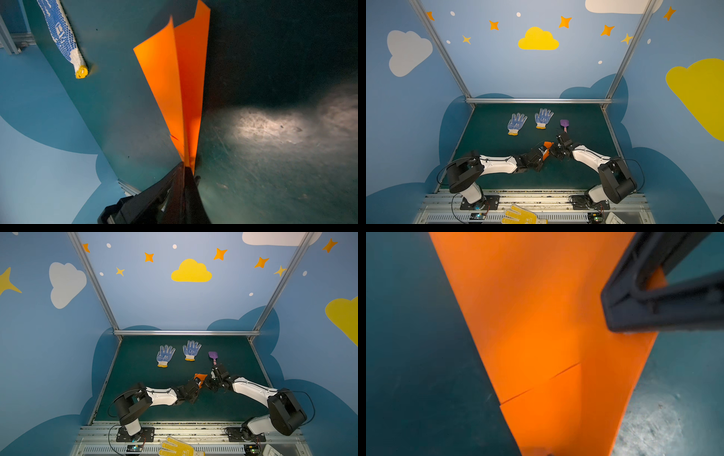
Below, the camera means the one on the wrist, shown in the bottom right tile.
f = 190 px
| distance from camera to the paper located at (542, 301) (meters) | 0.116 |
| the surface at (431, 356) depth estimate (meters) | 0.124 |
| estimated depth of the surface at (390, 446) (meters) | 0.116 |
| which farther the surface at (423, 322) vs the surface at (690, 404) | surface at (423, 322) |
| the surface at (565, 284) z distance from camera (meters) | 0.113 |
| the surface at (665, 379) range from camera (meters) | 0.109 |
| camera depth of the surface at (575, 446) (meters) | 0.100 |
